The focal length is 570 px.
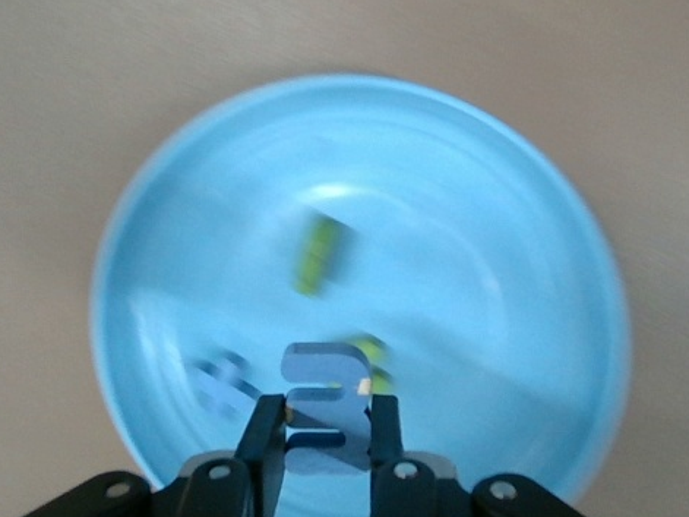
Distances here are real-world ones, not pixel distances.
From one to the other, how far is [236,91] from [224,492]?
16.1cm

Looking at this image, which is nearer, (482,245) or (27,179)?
(482,245)

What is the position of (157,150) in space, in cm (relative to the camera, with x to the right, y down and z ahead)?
(-7.8, -4.5, 23.6)

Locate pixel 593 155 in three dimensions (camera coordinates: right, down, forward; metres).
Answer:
(0.095, -0.039, 0.213)

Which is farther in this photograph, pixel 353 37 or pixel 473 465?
pixel 473 465

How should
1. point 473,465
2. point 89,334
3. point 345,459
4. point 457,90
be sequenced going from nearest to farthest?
point 345,459, point 457,90, point 473,465, point 89,334

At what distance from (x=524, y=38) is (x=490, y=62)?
1.5 cm

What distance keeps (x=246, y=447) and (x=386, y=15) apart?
16.2cm

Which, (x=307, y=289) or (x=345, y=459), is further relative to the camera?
(x=307, y=289)

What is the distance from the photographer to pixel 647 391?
0.751 feet

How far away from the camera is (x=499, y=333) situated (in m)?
0.227

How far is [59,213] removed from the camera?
248 mm

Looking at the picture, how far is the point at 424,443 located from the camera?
242 millimetres

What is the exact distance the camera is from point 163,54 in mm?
227

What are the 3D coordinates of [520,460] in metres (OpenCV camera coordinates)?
(0.071, 0.081, 0.229)

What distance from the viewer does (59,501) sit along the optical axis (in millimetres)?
110

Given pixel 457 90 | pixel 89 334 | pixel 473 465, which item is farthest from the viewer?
pixel 89 334

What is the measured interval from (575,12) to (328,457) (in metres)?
0.177

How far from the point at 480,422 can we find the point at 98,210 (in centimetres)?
18.4

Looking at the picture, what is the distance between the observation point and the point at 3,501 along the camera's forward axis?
283 mm

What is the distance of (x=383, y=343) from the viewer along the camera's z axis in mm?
236

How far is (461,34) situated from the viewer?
8.26 inches

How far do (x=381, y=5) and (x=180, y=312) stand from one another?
0.148m
